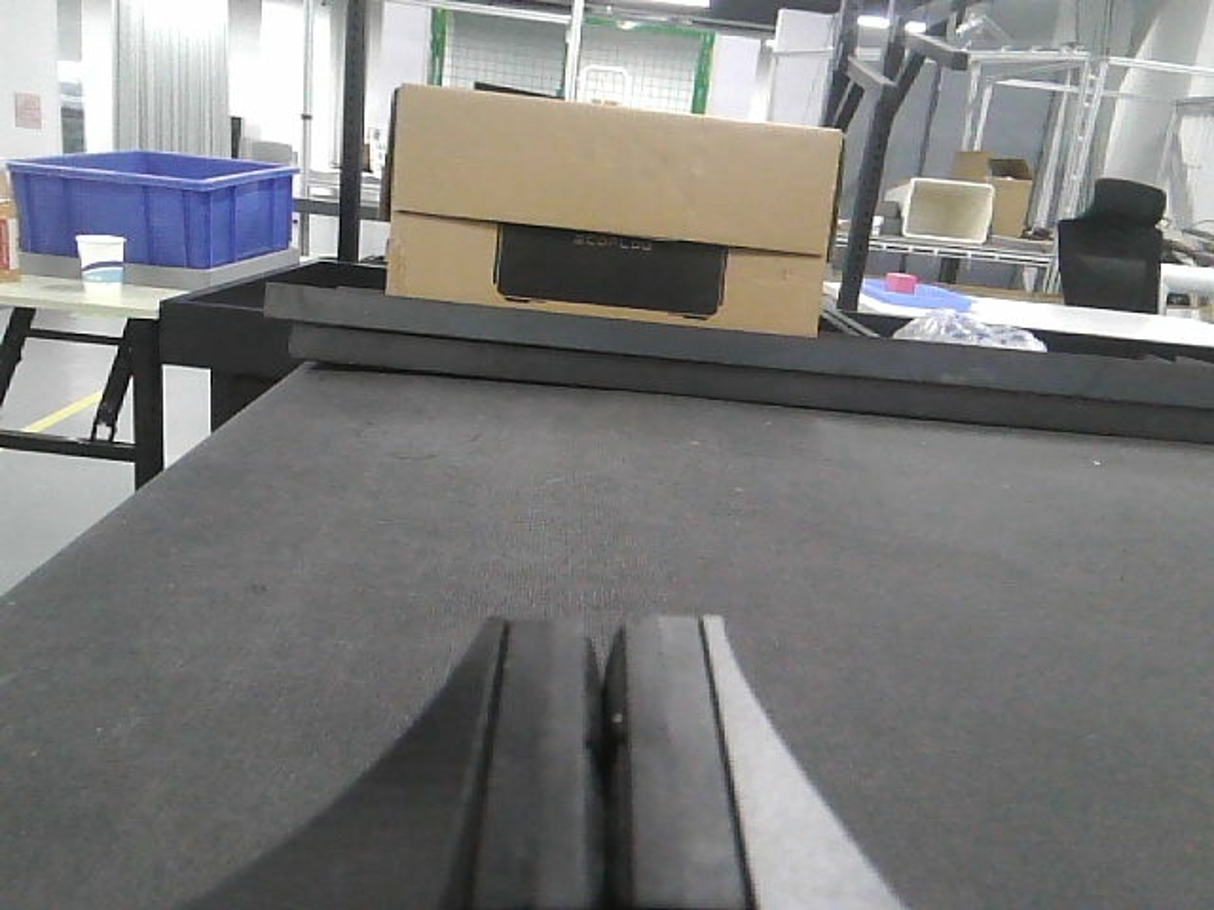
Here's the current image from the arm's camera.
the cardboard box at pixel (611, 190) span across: 20.7 cm
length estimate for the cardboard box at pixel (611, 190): 45.2 cm
